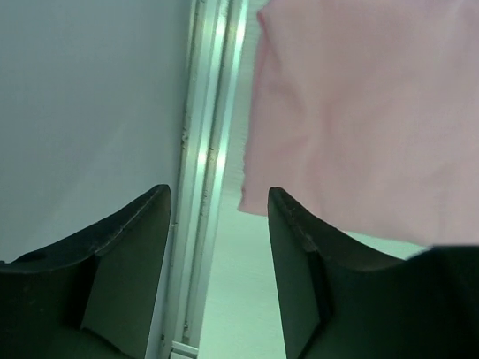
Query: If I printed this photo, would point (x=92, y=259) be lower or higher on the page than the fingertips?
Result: lower
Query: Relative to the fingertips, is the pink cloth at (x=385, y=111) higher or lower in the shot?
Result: higher
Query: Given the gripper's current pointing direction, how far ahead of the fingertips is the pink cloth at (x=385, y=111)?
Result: 116 millimeters
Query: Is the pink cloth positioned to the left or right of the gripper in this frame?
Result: right
